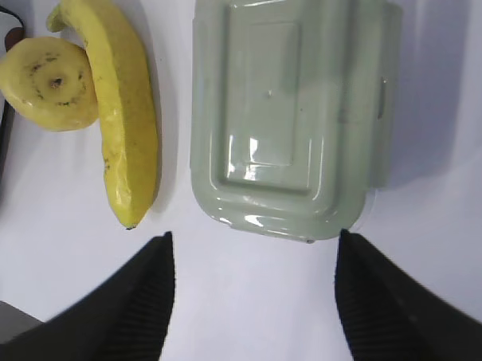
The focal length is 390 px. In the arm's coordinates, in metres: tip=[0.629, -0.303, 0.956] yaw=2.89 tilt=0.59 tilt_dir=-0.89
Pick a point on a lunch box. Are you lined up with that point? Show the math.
Lunch box: at (290, 120)
Going straight down, the gripper lands at: (322, 217)
Error right in the picture ~ -0.016 m
Error up in the picture ~ 0.046 m
Picture right, in the arm's axes = (cos(yaw), sin(yaw)) = (cos(2.89), sin(2.89)) = (-0.969, 0.249)
Picture up, in the arm's axes = (-sin(yaw), cos(yaw)) = (-0.249, -0.969)
Move = error right * picture right + error up * picture up = -0.016 * (-0.969, 0.249) + 0.046 * (-0.249, -0.969) = (0.004, -0.049) m
New position = tip + move = (0.629, -0.303) + (0.004, -0.049) = (0.633, -0.352) m
Distance to move = sqrt(0.004**2 + (-0.049)**2) = 0.049 m
Lined up (within 0.02 m)? 0.049 >= 0.02, so no
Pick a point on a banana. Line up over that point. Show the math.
Banana: at (120, 120)
Going straight down, the gripper lands at: (322, 217)
Error right in the picture ~ -0.153 m
Error up in the picture ~ 0.050 m
Picture right, in the arm's axes = (cos(yaw), sin(yaw)) = (cos(2.89), sin(2.89)) = (-0.969, 0.249)
Picture up, in the arm's axes = (-sin(yaw), cos(yaw)) = (-0.249, -0.969)
Move = error right * picture right + error up * picture up = -0.153 * (-0.969, 0.249) + 0.050 * (-0.249, -0.969) = (0.136, -0.087) m
New position = tip + move = (0.629, -0.303) + (0.136, -0.087) = (0.765, -0.390) m
Distance to move = sqrt(0.136**2 + (-0.087)**2) = 0.161 m
Lined up already (within 0.02 m)? 0.161 >= 0.02, so no
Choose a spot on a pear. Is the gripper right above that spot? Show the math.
Pear: at (48, 84)
Going straight down, the gripper lands at: (322, 217)
Error right in the picture ~ -0.201 m
Error up in the picture ~ 0.076 m
Picture right, in the arm's axes = (cos(yaw), sin(yaw)) = (cos(2.89), sin(2.89)) = (-0.969, 0.249)
Picture up, in the arm's axes = (-sin(yaw), cos(yaw)) = (-0.249, -0.969)
Move = error right * picture right + error up * picture up = -0.201 * (-0.969, 0.249) + 0.076 * (-0.249, -0.969) = (0.176, -0.124) m
New position = tip + move = (0.629, -0.303) + (0.176, -0.124) = (0.805, -0.427) m
Distance to move = sqrt(0.176**2 + (-0.124)**2) = 0.215 m
Lined up (within 0.02 m)? 0.215 >= 0.02, so no
